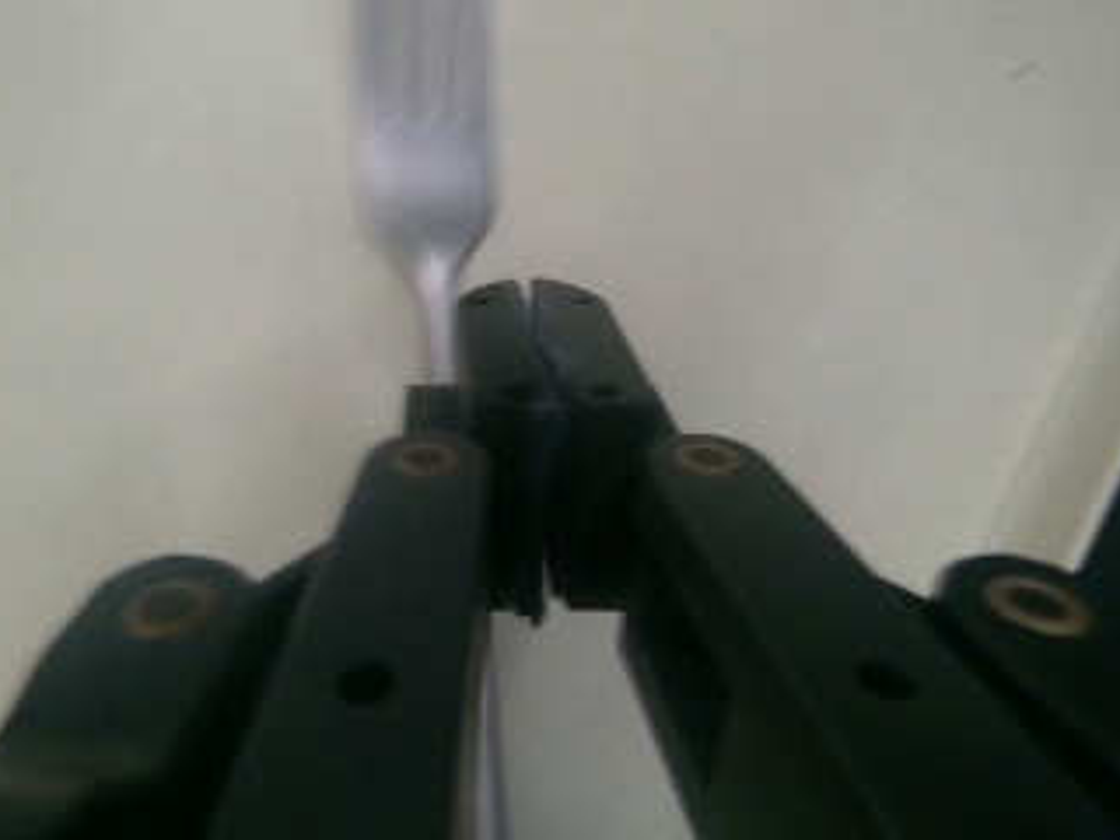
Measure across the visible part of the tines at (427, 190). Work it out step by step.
True span: about 2.4 cm
Edges: (358, 190), (495, 190)
Apparent span = 495 - 358 = 137 px
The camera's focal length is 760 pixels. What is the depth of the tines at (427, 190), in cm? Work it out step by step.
Depth = focal length * true span / apparent span = 760 * 2.4 / 137 = 13.3 cm
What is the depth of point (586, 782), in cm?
14.1
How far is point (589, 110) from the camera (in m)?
0.139
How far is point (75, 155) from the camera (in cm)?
12.0
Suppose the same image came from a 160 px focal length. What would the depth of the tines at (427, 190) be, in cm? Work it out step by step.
Depth = focal length * true span / apparent span = 160 * 2.4 / 137 = 2.8 cm
